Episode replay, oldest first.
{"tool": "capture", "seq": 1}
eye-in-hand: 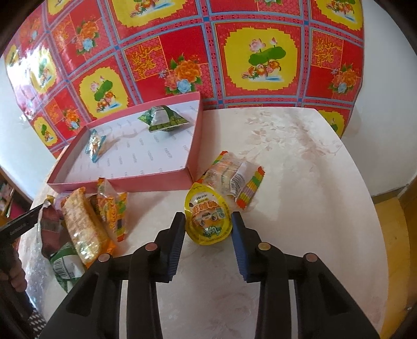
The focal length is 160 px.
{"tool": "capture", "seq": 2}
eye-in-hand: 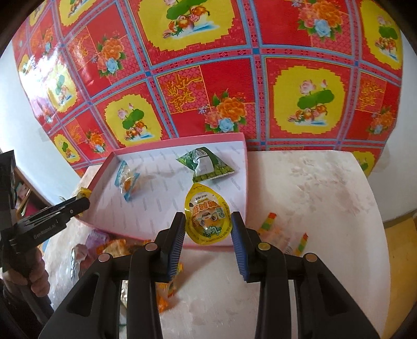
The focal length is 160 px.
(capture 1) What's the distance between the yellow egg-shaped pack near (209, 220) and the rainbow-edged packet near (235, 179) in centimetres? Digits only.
4.3
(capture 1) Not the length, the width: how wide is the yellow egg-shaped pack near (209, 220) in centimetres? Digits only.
3.3
